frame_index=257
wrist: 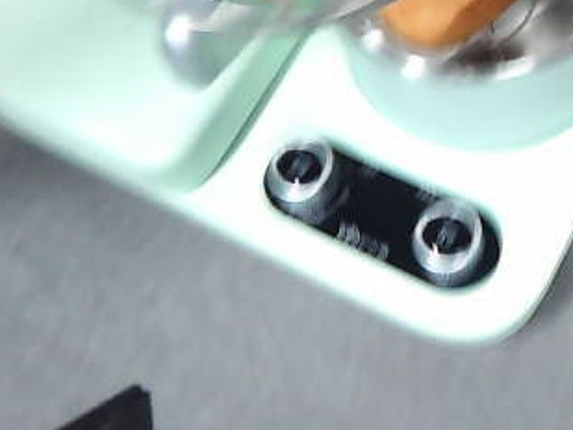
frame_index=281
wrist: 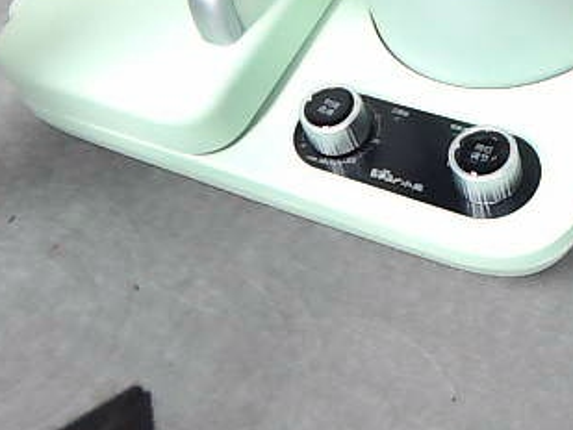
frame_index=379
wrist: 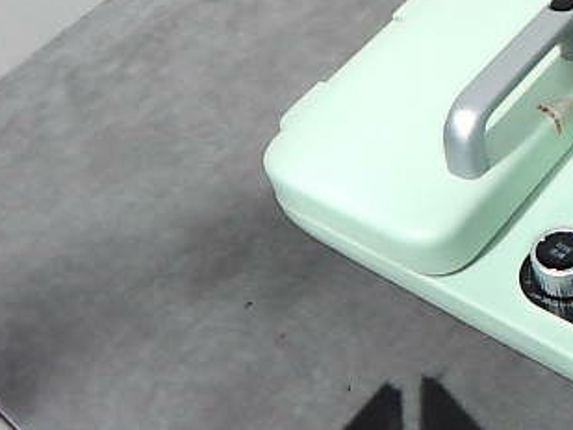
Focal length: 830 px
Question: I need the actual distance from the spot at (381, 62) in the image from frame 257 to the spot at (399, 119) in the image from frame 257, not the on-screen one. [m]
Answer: Roughly 0.059 m.

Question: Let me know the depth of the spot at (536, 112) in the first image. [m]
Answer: Roughly 0.388 m.

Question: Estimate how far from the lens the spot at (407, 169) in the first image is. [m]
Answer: I'd say 0.438 m.

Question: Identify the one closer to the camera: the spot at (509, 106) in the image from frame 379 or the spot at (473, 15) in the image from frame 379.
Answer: The spot at (509, 106) in the image from frame 379 is nearer.

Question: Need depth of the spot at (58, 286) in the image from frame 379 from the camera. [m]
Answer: Somewhere near 0.675 m.

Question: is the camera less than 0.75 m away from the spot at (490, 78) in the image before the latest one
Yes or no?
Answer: yes

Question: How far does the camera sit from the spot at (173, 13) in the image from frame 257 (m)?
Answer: The spot at (173, 13) in the image from frame 257 sits about 0.423 m away.

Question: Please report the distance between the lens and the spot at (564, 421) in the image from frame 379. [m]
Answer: The depth is 0.438 m.

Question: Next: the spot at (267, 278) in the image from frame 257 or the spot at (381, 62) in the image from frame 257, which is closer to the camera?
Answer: It looks like the spot at (381, 62) in the image from frame 257 is nearer.

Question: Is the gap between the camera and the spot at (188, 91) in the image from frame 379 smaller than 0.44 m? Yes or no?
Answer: no

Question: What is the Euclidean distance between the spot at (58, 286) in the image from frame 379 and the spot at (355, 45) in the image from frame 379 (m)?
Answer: Estimated: 0.318 m.

